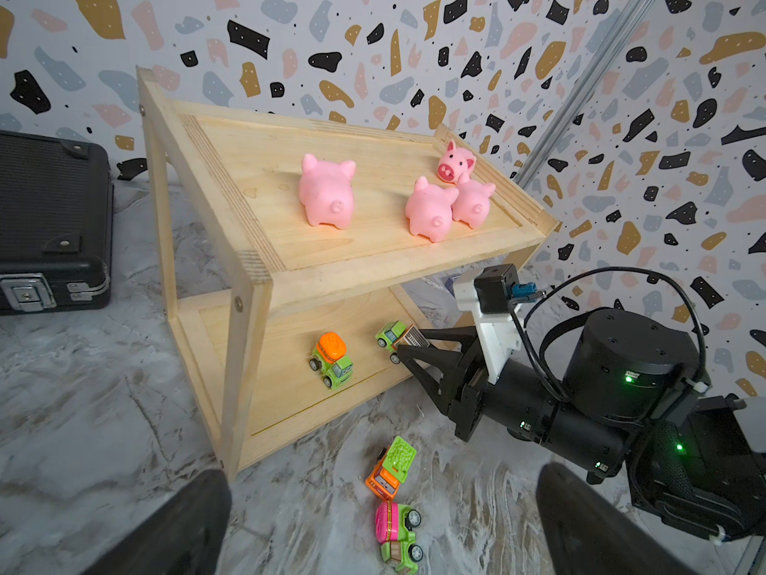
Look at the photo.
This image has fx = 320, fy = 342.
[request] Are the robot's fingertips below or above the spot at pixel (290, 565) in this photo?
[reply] Above
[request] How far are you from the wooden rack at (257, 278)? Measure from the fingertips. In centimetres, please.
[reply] 8.2 cm
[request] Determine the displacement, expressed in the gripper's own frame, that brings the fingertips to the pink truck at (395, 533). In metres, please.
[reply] Right by 0.011 m, down by 0.203 m, forward by 0.099 m
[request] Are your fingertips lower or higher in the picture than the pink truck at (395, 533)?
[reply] Higher
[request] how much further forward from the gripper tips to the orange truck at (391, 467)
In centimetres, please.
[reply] 14.3 cm
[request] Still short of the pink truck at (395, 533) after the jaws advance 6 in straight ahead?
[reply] Nope
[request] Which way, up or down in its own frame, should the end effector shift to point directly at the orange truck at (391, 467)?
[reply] Down
